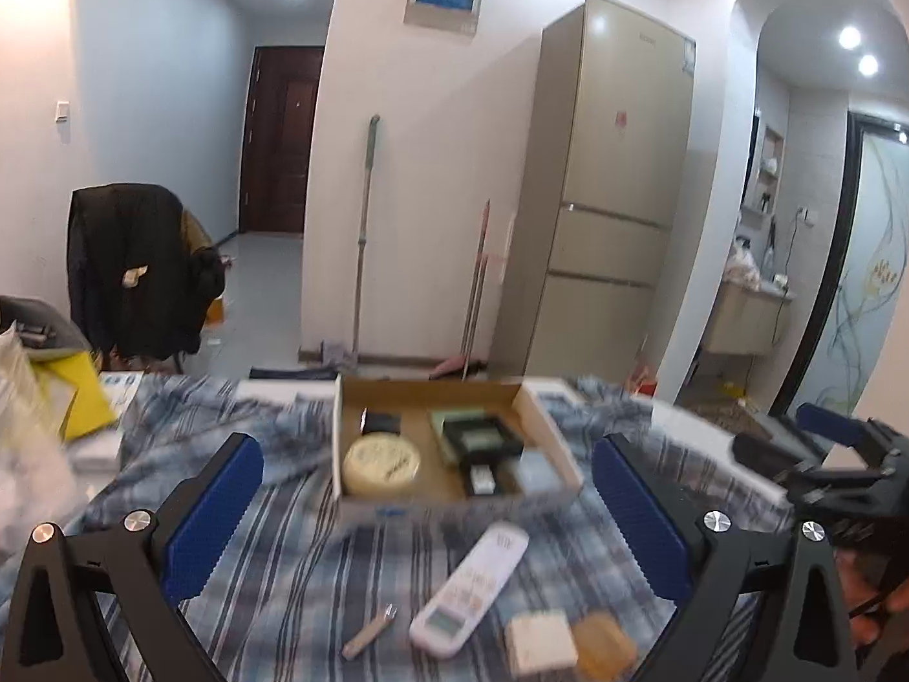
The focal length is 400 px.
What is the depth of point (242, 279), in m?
2.827
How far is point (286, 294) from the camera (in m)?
2.671
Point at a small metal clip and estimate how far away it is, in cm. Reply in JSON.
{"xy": [370, 631], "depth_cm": 21.9}
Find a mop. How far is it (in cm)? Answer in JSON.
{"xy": [364, 240], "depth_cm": 167.4}
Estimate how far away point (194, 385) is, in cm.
44.1
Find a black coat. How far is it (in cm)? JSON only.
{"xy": [132, 266], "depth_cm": 111.2}
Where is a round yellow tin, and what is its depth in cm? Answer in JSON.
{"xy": [381, 461], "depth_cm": 33.3}
